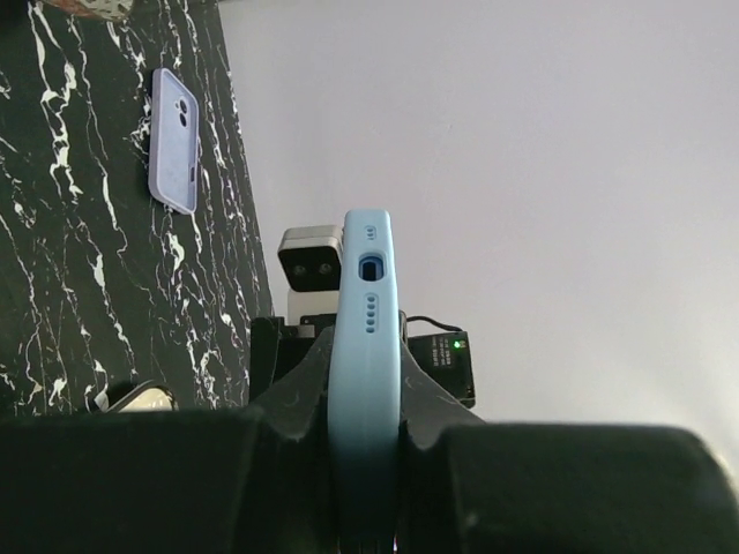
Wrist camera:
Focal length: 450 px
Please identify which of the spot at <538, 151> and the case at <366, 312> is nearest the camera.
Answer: the case at <366, 312>
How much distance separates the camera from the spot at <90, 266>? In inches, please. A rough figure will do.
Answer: 15in or so.
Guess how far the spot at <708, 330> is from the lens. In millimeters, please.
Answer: Depth: 788mm.
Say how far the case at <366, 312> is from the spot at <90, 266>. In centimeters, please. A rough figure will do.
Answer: Estimated: 37cm.
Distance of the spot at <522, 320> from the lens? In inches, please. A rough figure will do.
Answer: Close to 32in.
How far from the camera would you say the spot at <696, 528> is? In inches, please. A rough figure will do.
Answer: Approximately 1in.
